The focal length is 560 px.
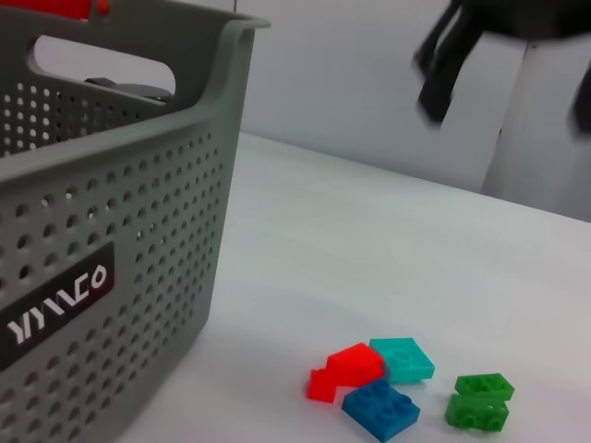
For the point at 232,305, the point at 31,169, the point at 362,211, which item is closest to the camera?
the point at 31,169

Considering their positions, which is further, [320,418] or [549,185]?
[549,185]

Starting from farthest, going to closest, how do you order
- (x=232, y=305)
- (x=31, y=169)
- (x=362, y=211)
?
(x=362, y=211)
(x=232, y=305)
(x=31, y=169)

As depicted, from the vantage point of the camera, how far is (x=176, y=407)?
0.992 ft

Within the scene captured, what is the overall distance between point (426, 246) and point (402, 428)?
10.91 inches

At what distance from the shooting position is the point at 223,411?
305mm

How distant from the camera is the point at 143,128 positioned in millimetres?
204

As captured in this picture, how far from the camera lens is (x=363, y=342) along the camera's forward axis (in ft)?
1.270

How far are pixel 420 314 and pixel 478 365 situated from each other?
2.53 inches

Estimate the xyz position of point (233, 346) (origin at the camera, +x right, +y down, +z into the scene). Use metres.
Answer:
(-0.036, 0.078, 0.360)

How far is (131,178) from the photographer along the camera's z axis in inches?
8.42

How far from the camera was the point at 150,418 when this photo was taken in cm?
29.2

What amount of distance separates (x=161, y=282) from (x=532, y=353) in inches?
11.19

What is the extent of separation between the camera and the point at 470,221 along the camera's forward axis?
0.653 meters

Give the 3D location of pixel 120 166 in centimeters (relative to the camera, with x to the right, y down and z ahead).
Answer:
(-6.1, -2.1, 20.4)

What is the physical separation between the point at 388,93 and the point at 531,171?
22.7 centimetres

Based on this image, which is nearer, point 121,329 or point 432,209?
point 121,329

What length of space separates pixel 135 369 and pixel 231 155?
125 mm

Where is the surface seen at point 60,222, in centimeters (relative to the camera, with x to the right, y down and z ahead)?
(-7.3, -0.1, 18.1)

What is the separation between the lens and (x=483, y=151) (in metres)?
0.797

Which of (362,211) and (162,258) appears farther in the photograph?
(362,211)

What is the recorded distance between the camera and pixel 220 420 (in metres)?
0.299

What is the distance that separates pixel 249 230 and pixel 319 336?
0.173 m
